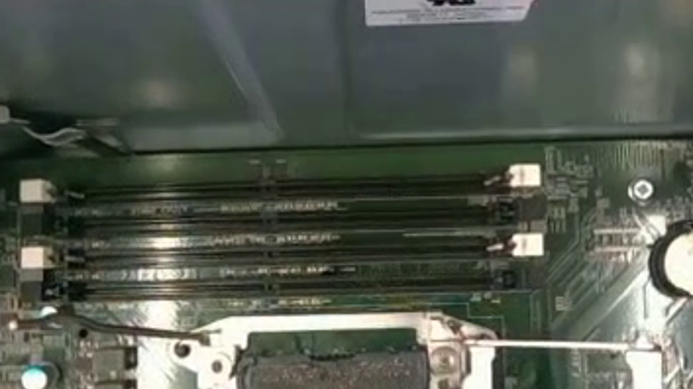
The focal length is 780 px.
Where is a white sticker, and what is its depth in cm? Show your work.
Position in the image: (493, 4)
Edges: (365, 9), (530, 4)
Apparent size = sqrt((530 - 365)^2 + (9 - 4)^2) = 165 px
True size: about 3.0 cm
Depth = focal length * true size / apparent size = 780 * 3.0 / 165 = 14.2 cm
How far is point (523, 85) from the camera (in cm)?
19.4
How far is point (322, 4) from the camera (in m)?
0.14
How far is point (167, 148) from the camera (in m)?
0.25
